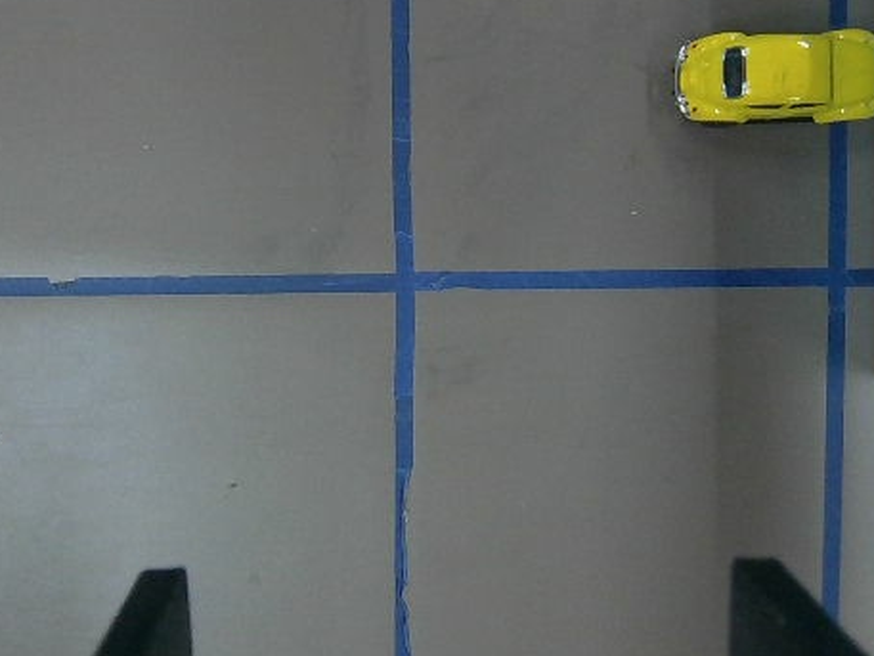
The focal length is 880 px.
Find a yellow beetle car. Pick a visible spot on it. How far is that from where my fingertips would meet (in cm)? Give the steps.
Where the fingertips would meet: pixel (455, 588), depth: about 16.0 cm
Yellow beetle car: pixel (735, 79), depth: about 44.6 cm
Ahead = object depth - fingertip depth = 44.6 - 16.0 = 28.6 cm
Right of the fingertips: about 16.0 cm
Down from the fingertips: about -14.9 cm
Total distance = sqrt(ahead^2 + right^2 + down^2) = sqrt(28.6^2 + 16.0^2 + (-14.9)^2) = 36.0 cm
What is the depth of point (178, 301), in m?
0.48
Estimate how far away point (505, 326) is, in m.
0.48
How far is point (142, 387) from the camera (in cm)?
48.1
